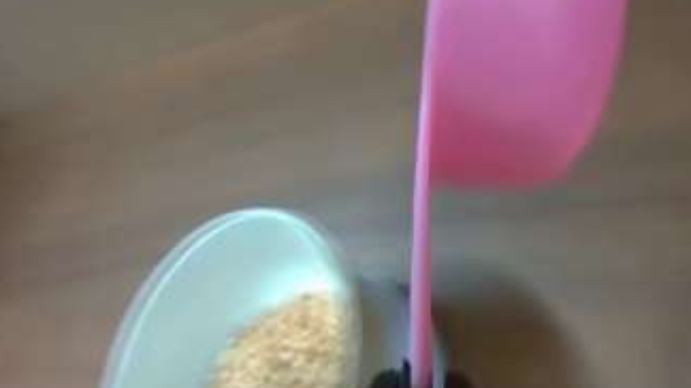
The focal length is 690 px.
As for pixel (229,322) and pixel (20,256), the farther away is pixel (20,256).
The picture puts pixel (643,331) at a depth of 0.33 metres.
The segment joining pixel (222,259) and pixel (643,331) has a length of 0.23 metres.
